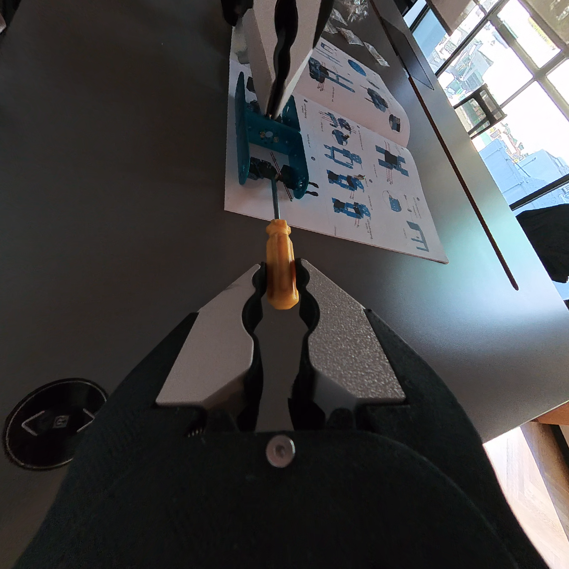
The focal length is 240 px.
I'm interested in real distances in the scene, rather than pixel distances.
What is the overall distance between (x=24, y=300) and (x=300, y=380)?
155mm

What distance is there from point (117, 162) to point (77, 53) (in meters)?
0.104

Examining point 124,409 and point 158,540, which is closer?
point 158,540

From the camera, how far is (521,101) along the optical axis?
2.769 meters

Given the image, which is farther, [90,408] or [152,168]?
[152,168]

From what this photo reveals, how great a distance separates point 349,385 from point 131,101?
252 millimetres

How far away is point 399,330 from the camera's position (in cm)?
22.2

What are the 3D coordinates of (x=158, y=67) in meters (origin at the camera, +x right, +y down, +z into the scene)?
(-0.113, -0.195, 0.214)

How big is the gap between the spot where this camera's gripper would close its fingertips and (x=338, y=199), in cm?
14.3

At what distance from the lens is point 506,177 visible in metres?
2.892

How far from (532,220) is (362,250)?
267.2 cm

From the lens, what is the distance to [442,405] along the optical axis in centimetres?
6.2

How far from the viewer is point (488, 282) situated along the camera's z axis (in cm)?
33.6

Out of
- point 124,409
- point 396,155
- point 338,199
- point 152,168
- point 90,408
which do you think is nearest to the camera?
point 124,409

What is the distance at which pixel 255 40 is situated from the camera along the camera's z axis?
186 millimetres

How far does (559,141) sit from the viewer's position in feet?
8.202

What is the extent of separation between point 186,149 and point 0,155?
10.7 centimetres

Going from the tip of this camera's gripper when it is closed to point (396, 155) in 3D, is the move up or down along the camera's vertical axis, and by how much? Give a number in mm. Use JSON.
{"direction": "up", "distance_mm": 178}

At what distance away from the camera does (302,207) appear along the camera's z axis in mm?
227

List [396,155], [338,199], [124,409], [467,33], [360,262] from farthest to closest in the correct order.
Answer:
[467,33] > [396,155] > [338,199] > [360,262] > [124,409]

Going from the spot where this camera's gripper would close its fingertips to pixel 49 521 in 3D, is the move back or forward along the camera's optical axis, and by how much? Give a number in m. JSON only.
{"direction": "back", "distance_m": 0.109}

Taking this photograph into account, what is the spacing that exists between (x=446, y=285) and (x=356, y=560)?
0.312 metres

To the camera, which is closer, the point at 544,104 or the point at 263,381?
the point at 263,381

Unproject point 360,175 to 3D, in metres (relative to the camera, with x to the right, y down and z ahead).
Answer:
(0.092, -0.133, 0.291)

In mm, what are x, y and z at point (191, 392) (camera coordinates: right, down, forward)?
(-26, 30, 66)

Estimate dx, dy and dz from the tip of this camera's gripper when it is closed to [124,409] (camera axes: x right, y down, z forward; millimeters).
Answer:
(-40, 45, -92)

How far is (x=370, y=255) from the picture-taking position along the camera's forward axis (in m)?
0.245
